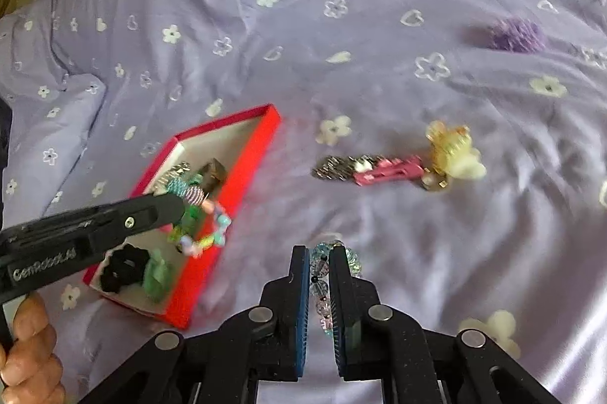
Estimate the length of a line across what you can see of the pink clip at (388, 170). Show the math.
Real size ≈ 5.9 cm
Edges: (353, 175), (422, 166)
Apparent size = √((422 - 353)² + (175 - 166)²) = 70 px
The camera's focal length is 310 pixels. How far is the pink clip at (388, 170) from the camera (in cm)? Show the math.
Distance = focal length × real size / apparent size = 310 × 5.9 / 70 = 26.1 cm
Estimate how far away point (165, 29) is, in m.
0.57
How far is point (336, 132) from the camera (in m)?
0.33
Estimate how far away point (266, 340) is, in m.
0.07
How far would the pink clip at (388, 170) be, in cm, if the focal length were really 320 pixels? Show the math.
Distance = focal length × real size / apparent size = 320 × 5.9 / 70 = 27.0 cm
